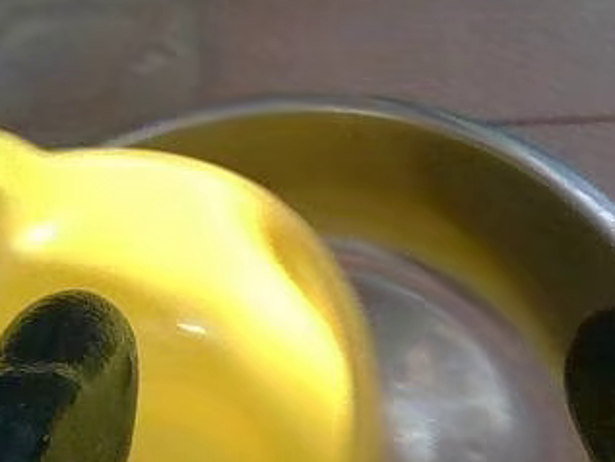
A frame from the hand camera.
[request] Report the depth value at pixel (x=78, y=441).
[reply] Depth: 0.074 metres.
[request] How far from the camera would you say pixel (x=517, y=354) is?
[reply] Estimated at 0.158 metres.
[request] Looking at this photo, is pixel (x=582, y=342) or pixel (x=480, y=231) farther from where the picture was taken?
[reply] Pixel (x=480, y=231) sits farther back.
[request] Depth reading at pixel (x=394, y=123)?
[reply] I'd say 0.162 metres.
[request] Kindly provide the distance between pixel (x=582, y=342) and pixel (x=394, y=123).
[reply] Around 0.077 metres, point to point.
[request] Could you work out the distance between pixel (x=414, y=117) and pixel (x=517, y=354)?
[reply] It comes to 0.052 metres.
